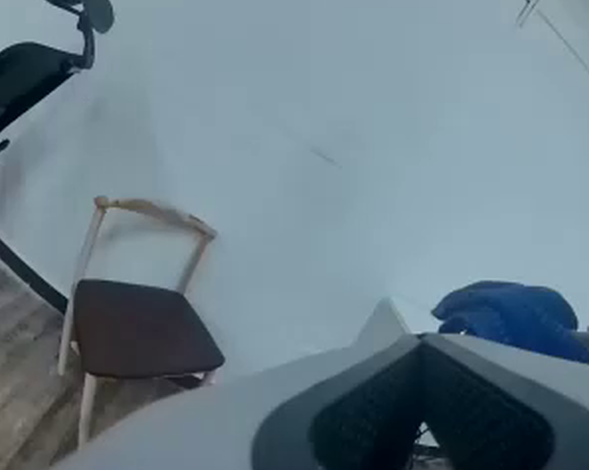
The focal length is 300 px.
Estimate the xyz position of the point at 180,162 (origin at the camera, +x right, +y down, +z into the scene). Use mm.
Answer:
(-389, -231, 1032)

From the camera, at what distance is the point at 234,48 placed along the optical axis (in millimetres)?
929

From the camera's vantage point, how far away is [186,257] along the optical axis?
3.640ft

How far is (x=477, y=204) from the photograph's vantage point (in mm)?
991

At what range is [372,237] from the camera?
3.442ft

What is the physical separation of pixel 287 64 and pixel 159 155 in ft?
1.724

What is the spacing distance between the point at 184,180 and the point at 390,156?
2.318 feet

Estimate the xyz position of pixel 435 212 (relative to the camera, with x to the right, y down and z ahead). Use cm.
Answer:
(51.2, -7.8, 101.1)

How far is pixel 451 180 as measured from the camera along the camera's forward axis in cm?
97.8

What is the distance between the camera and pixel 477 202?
98.9cm

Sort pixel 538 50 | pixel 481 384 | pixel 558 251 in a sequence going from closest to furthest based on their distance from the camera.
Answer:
1. pixel 481 384
2. pixel 538 50
3. pixel 558 251

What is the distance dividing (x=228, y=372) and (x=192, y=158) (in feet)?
2.656

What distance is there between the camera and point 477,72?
0.863m

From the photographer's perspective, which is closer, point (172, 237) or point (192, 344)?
point (192, 344)

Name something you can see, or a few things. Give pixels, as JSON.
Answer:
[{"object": "chair", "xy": [139, 320]}]

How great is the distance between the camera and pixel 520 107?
878mm

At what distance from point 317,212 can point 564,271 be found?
1.212 meters

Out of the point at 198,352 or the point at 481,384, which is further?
the point at 198,352
